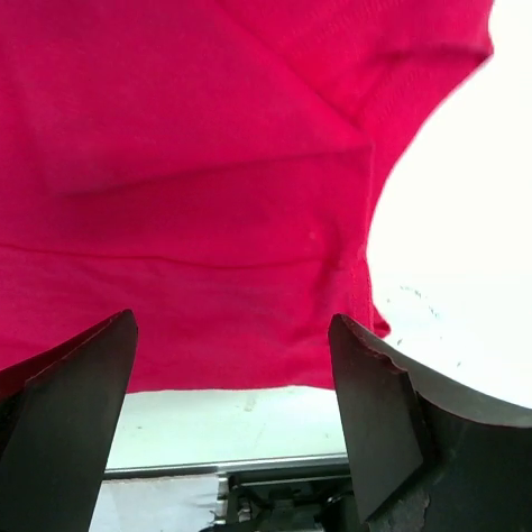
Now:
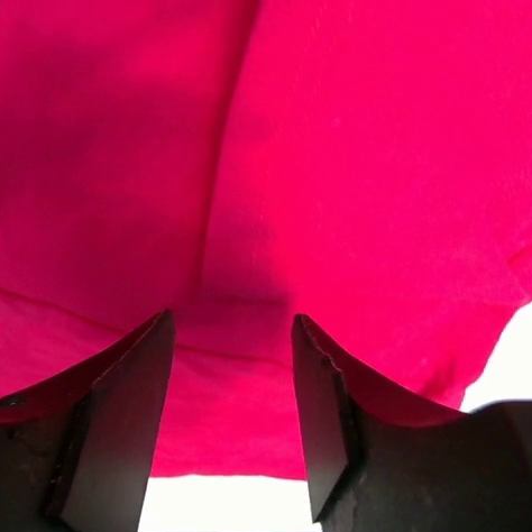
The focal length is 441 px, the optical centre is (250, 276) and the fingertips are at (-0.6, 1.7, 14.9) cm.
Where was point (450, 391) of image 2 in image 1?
[344, 260]
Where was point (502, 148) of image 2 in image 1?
out of view
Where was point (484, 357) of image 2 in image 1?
[365, 216]
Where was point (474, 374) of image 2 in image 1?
[360, 237]
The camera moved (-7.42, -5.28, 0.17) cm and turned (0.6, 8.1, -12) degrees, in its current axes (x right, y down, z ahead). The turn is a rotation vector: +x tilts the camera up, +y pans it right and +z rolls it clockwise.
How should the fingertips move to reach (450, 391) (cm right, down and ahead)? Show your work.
In image 1: (344, 260)
Lens distortion: small
Corrected for the turn = (344, 260) rotated by (-0.6, -8.1, 12) degrees = (282, 278)
Parallax in x = 282 - 450 = -168 px
Pixels from centre = 282 - 250 = 32 px
Depth = (focal length * move right - pixels from centre * move ahead) / parallax = (441 * (-7.42) - 32 * 0.17) / (-168) = (-3272.22 - 5.44) / (-168) = -3277.66 / (-168) = 19.5 cm
Right of the camera = (x - centre x) * depth / focal length = (450 - 250) * 19.5 / 441 = 8.8 cm
Down from the camera = (y - centre y) * depth / focal length = (391 - 276) * 19.5 / 441 = 5.1 cm
From the fingertips = (right, down, depth) - fingertips = (8.8, 5.1, 19.5) - (-0.6, 1.7, 14.9) = (9.4, 3.4, 4.6) cm
Between the fingers? no
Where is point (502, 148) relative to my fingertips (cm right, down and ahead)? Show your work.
In image 1: out of view, so can't triangulate
Estimated depth ≈ 13.6 cm
Right of the camera = (x - centre x) * depth / focal length = (502 - 250) * 13.6 / 441 = 7.8 cm
Down from the camera = (y - centre y) * depth / focal length = (148 - 276) * 13.6 / 441 = -3.9 cm
From the fingertips = (right, down, depth) - fingertips = (7.8, -3.9, 13.6) - (-0.6, 1.7, 14.9) = (8.4, -5.6, -1.3) cm
Between the fingers? no
